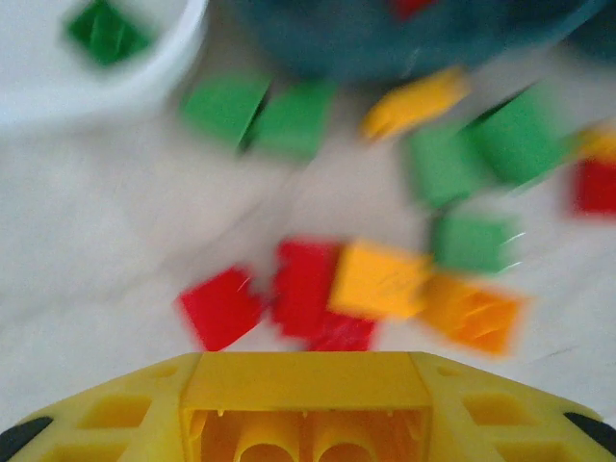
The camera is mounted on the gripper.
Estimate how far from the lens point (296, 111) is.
In camera coordinates, point (296, 111) has a depth of 17.2 cm.

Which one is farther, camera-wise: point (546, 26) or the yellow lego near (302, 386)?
Seen from the camera, of point (546, 26) and the yellow lego near (302, 386) the further one is point (546, 26).

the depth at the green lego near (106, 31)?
Along the camera's viewing axis, the green lego near (106, 31) is 17.1 cm out.

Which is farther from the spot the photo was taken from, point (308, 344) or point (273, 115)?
Between point (308, 344) and point (273, 115), the greater distance from the camera belongs to point (308, 344).

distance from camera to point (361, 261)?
Point (361, 261) sits 17.7 cm from the camera.

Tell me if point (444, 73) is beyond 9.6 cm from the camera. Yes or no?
Yes.

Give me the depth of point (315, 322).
Point (315, 322) appears at a camera distance of 17.5 cm.

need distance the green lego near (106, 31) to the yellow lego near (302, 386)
The yellow lego near (302, 386) lies at a distance from the green lego near (106, 31) of about 18.1 cm.

